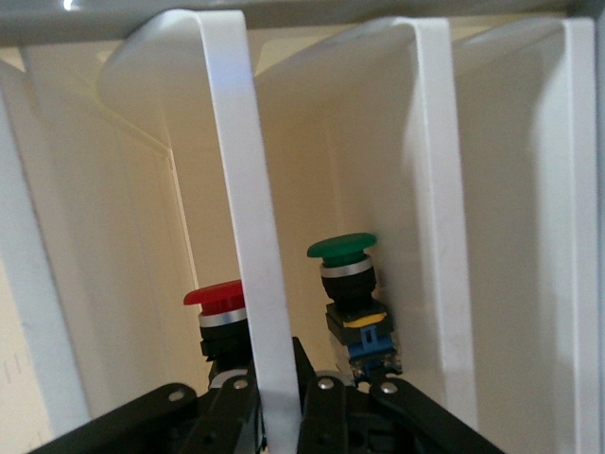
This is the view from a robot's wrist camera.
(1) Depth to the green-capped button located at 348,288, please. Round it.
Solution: 19 cm.
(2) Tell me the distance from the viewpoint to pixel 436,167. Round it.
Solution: 12 cm.
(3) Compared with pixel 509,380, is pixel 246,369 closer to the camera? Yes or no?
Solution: Yes.
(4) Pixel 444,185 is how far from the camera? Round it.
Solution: 13 cm.
